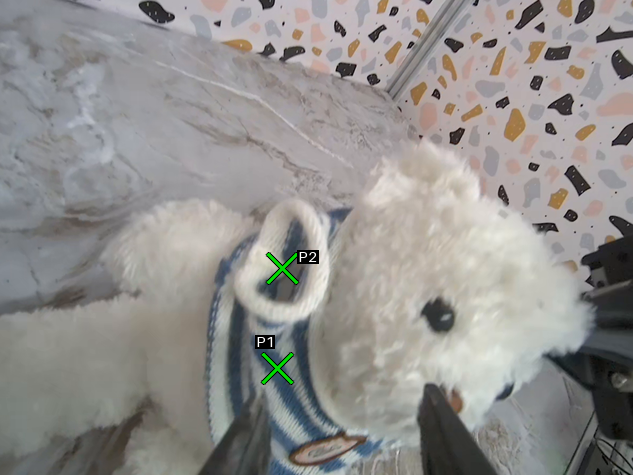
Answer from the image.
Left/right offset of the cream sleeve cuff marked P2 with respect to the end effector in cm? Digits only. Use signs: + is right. -2.6
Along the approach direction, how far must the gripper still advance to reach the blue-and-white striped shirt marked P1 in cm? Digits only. 4.9
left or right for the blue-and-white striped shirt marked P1 left
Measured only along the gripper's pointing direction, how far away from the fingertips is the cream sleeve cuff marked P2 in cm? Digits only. 7.1
